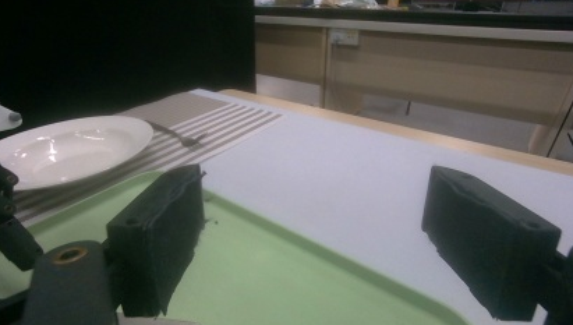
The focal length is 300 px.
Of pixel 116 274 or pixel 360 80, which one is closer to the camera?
pixel 116 274

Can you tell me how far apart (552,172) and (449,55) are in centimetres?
98.1

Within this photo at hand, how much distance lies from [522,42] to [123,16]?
130.2cm

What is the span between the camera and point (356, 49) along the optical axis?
141.3 centimetres

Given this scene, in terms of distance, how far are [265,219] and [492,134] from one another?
1.344 metres

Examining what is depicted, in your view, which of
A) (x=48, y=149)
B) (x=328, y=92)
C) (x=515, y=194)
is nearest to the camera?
(x=515, y=194)

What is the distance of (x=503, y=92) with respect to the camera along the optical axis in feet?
3.924

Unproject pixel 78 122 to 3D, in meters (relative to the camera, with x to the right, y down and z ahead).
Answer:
(-0.329, -0.064, 0.473)

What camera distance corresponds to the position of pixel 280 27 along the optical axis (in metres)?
1.574

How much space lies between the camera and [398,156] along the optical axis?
1.461ft

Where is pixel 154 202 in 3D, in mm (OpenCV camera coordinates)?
(-31, 10, 72)

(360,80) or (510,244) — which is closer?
(510,244)

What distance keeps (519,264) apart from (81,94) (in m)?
0.725

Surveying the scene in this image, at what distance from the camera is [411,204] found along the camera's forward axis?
0.348 meters

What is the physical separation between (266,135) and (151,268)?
441mm

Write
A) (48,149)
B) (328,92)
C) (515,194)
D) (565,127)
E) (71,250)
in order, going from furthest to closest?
(328,92), (565,127), (48,149), (515,194), (71,250)

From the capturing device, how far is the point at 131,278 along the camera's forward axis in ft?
0.210

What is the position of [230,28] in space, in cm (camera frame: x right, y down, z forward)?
(-18.2, -43.8, 98.4)

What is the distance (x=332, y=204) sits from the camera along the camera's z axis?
34.6cm

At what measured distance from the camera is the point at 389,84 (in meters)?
1.402

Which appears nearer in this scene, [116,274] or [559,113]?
[116,274]

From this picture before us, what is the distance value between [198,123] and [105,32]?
0.295 m

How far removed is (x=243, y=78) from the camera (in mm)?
1123
